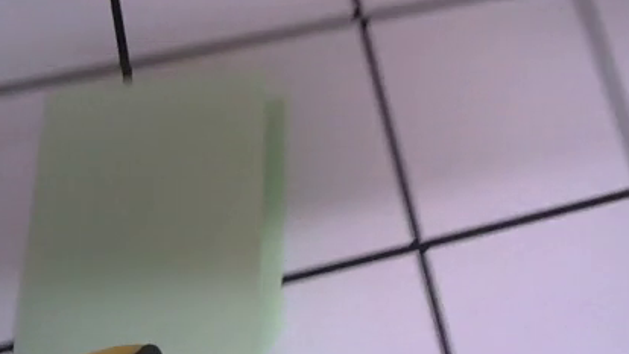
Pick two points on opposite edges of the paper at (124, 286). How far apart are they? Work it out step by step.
Actual span ≈ 9.6 cm
Endpoints: (24, 275), (276, 305)
Span in the image = √((276 - 24)² + (305 - 275)²) = 254 px
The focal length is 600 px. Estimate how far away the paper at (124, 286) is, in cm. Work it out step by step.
Distance from the camera = focal length × actual span / span in the image = 600 × 9.6 / 254 = 22.7 cm
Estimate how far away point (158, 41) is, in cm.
25.0
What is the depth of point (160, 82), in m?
0.25
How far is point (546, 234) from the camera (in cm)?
24.5
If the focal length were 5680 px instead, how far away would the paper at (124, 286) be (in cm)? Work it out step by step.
Distance from the camera = focal length × actual span / span in the image = 5680 × 9.6 / 254 = 214.7 cm
